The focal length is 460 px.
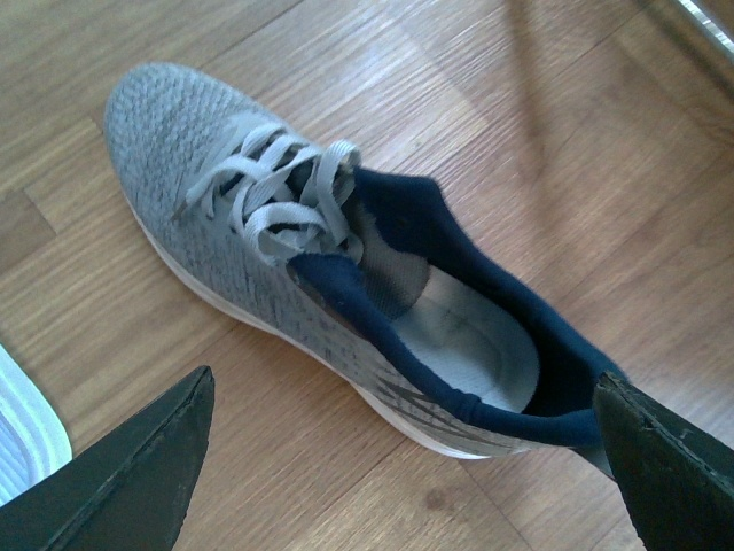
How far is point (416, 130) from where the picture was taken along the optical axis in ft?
0.919

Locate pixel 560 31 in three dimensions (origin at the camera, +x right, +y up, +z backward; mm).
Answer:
(128, 166, -301)

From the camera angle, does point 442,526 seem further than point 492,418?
Yes

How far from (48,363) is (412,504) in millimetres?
206

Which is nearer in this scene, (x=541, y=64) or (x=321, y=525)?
(x=321, y=525)

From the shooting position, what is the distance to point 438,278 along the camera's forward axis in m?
0.215

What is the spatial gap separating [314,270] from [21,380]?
0.187 m

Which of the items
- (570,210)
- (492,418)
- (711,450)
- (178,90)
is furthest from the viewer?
(570,210)

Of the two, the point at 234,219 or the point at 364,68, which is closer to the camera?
the point at 234,219

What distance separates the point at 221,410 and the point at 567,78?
293 mm

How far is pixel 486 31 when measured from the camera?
0.976ft

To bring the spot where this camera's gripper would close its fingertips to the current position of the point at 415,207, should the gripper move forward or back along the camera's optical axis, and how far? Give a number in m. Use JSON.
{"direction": "forward", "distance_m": 0.052}

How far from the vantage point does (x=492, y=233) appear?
270 mm

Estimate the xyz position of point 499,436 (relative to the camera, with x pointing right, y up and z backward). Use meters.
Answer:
(0.045, -0.053, -0.156)

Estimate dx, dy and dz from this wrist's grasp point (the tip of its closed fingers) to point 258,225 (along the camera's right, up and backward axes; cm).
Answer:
(-4.6, 4.2, -5.9)

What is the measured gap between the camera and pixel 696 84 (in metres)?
0.300

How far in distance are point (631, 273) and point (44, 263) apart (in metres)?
0.336

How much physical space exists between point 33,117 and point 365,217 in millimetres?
217

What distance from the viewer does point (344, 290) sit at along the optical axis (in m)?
0.146

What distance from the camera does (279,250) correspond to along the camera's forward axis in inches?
6.39

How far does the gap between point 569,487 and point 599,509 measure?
2.0cm

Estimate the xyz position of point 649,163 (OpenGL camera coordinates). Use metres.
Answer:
(0.179, 0.074, -0.286)

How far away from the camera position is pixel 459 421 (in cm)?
16.3

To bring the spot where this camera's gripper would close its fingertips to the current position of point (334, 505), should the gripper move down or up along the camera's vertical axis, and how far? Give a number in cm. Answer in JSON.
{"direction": "down", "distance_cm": 9.4}

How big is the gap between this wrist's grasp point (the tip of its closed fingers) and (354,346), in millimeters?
69

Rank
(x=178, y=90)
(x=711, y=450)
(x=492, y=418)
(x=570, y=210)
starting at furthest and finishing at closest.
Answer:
(x=570, y=210) → (x=178, y=90) → (x=492, y=418) → (x=711, y=450)

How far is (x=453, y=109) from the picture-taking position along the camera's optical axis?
0.935 feet
